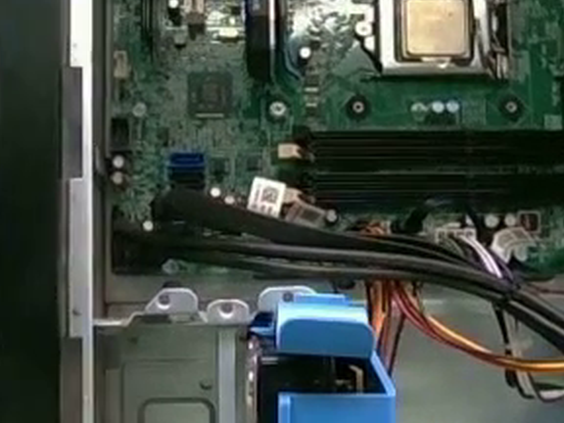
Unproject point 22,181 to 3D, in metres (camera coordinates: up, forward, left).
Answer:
(0.008, 0.210, 0.070)

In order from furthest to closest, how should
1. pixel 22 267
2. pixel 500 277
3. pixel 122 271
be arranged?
pixel 122 271 → pixel 500 277 → pixel 22 267

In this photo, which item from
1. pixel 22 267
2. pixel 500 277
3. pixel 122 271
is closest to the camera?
pixel 22 267

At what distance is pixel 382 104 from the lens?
38.1 cm

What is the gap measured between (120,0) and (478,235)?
206 mm

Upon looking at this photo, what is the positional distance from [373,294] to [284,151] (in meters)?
0.09

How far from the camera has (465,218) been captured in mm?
364

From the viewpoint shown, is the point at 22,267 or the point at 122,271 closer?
the point at 22,267

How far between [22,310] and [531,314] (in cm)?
19.8

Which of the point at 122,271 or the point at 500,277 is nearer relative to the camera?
the point at 500,277

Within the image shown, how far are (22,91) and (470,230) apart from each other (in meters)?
0.21

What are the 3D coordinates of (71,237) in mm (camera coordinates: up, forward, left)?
(-8, 216, 59)

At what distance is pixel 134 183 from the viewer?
1.210 feet

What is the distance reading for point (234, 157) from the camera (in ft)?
1.23

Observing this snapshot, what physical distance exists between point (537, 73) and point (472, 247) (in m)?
0.11

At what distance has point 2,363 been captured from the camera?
20.3 centimetres

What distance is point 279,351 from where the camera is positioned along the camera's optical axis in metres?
0.13

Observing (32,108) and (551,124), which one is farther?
(551,124)

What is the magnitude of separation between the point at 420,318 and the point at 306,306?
7.13 inches

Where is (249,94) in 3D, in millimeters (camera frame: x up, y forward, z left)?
(56, 379, 16)

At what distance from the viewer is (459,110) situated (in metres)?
0.38

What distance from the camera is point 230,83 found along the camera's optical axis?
379 mm

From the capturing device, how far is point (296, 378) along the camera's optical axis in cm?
13.0
